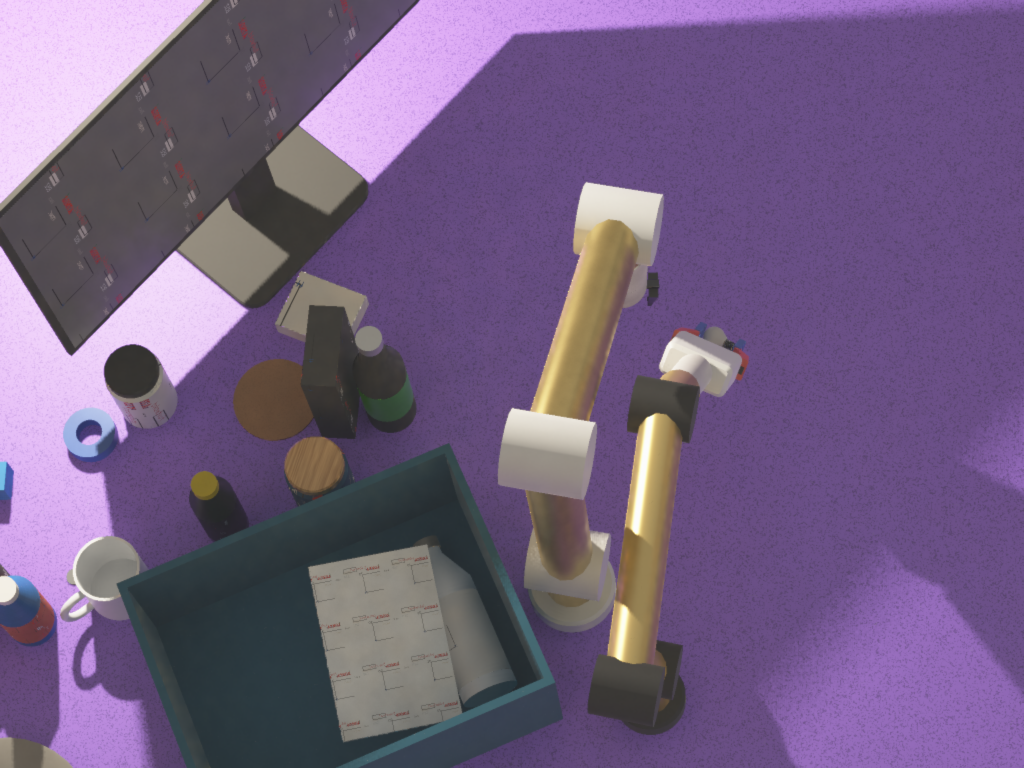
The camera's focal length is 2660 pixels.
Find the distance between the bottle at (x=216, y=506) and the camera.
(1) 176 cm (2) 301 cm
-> 2
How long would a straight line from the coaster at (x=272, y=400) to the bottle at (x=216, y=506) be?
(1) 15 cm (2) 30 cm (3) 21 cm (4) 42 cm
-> 3
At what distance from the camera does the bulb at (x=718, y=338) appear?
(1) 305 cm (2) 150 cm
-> 1
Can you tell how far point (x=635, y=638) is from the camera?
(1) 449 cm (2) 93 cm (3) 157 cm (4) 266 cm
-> 4
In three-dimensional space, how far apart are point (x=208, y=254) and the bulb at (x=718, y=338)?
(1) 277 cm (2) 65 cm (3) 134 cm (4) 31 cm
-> 2
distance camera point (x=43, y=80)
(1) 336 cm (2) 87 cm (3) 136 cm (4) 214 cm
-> 1
